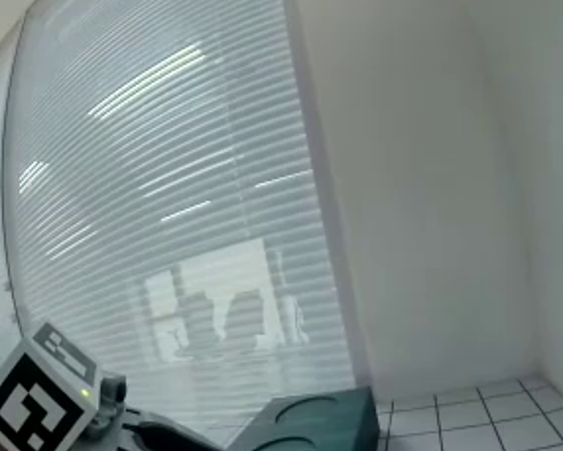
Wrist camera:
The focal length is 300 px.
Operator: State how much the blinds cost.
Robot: Can't tell from the photo.
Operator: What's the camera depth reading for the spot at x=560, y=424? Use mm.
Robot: Roughly 177 mm from the viewpoint.
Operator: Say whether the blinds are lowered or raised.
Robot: The blinds are lowered.
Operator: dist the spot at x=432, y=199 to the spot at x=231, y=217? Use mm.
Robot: About 335 mm, straight-line.
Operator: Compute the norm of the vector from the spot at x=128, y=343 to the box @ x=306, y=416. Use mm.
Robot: About 514 mm apart.
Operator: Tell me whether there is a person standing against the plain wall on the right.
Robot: No, nobody is standing against that wall.
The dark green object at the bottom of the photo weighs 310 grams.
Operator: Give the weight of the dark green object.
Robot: 310 grams
